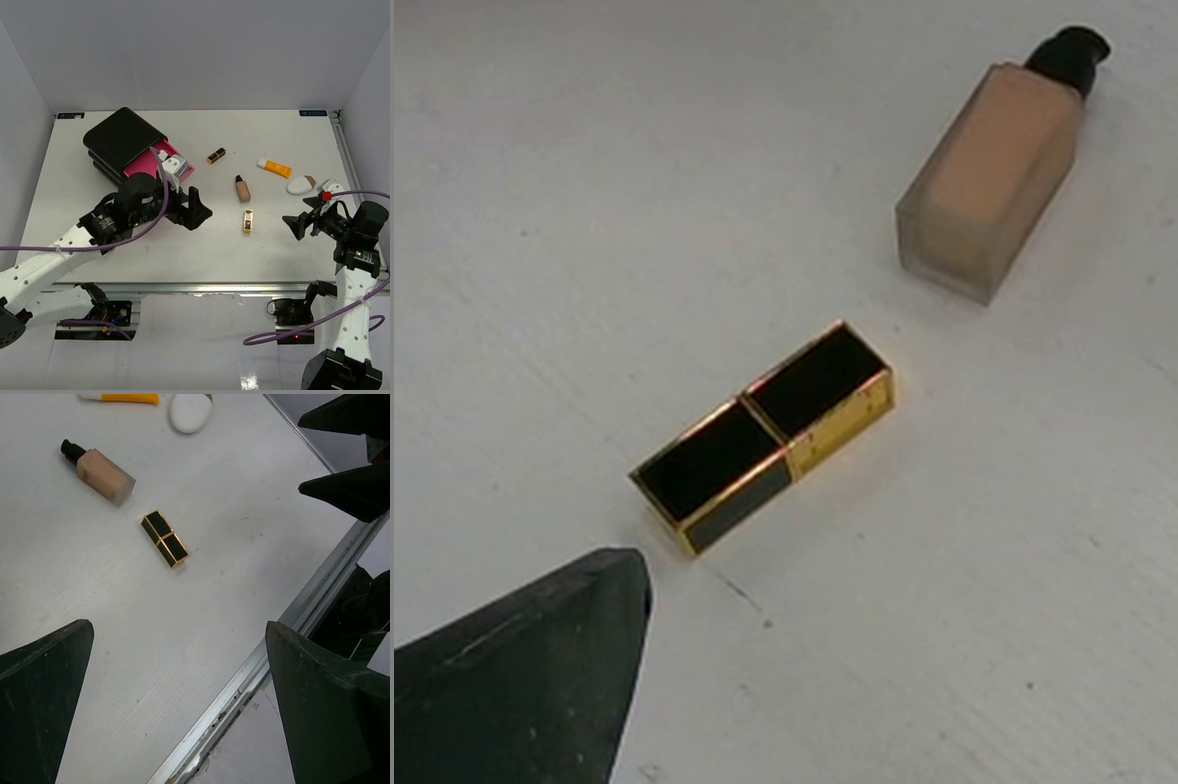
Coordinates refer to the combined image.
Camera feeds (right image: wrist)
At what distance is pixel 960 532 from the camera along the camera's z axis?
322 millimetres

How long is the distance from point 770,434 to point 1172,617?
0.398 feet

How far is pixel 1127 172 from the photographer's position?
0.372 metres

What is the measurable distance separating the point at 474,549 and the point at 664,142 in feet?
0.483

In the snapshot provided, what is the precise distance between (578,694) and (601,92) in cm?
31.4

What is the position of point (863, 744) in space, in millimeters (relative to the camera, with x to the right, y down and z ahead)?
(20, 92, 298)

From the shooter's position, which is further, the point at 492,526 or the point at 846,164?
the point at 846,164

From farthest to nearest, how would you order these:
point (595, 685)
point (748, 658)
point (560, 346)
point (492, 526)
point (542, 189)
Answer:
point (542, 189) → point (560, 346) → point (492, 526) → point (748, 658) → point (595, 685)

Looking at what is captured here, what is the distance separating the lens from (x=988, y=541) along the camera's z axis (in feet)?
1.048

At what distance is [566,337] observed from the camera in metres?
0.368

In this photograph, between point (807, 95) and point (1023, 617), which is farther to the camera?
point (807, 95)

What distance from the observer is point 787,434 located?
320mm

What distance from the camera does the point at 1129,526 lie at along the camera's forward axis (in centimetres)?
31.5

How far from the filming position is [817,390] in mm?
325

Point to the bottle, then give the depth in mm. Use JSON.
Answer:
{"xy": [999, 172], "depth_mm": 342}

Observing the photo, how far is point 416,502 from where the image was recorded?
1.143 feet

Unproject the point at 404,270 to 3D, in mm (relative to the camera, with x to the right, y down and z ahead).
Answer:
(-116, -37, 387)

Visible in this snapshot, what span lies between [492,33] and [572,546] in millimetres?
197
